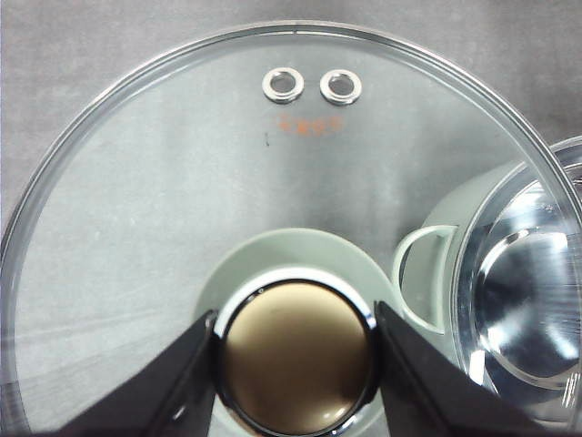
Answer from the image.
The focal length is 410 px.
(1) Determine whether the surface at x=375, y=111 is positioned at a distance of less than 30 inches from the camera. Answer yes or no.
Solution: Yes.
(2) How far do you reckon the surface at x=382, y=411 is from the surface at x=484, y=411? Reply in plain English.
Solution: As the crow flies, the surface at x=382, y=411 to the surface at x=484, y=411 is 1.3 inches.
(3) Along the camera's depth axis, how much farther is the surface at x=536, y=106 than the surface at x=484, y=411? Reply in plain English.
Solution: From the camera, the surface at x=536, y=106 is more distant than the surface at x=484, y=411 by 14.1 inches.
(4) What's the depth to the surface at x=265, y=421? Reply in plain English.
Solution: From the viewpoint of this photo, the surface at x=265, y=421 is 3.5 inches away.
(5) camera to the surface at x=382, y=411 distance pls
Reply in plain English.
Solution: Measured from the camera, the surface at x=382, y=411 is 3.8 inches away.
